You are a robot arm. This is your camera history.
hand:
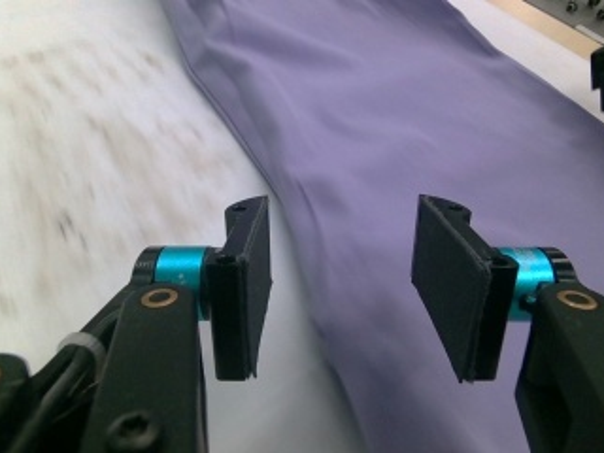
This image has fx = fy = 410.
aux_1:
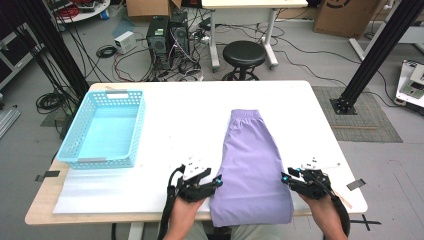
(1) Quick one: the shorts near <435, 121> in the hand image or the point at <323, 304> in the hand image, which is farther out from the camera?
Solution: The shorts near <435, 121> in the hand image
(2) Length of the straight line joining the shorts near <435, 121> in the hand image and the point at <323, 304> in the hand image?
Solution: About 5.6 inches
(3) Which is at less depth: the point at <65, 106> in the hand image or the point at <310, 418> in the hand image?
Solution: The point at <310, 418> in the hand image
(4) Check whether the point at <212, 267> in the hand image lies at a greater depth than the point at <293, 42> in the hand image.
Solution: No
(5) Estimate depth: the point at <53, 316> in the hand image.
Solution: About 4.7 inches
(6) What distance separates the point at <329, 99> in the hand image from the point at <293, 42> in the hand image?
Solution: About 1.6 inches
